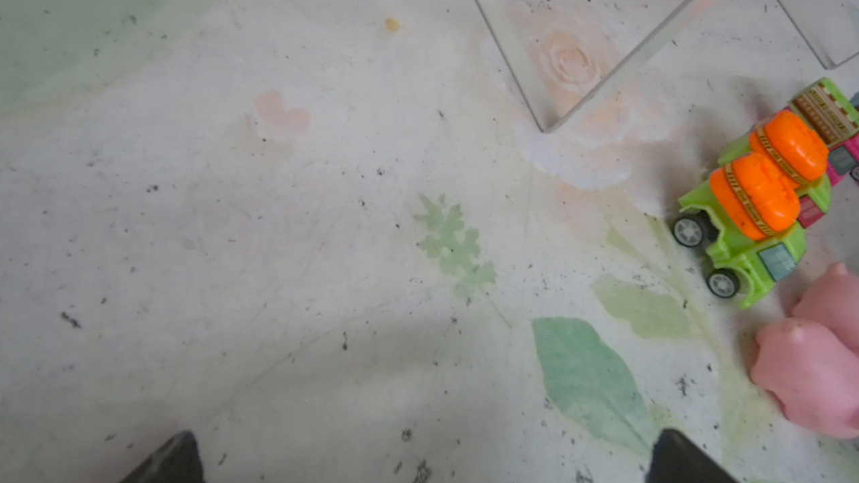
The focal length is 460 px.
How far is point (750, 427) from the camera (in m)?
0.166
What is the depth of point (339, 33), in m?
0.162
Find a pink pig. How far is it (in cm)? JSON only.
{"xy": [820, 378], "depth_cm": 16.2}
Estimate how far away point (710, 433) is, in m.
0.158
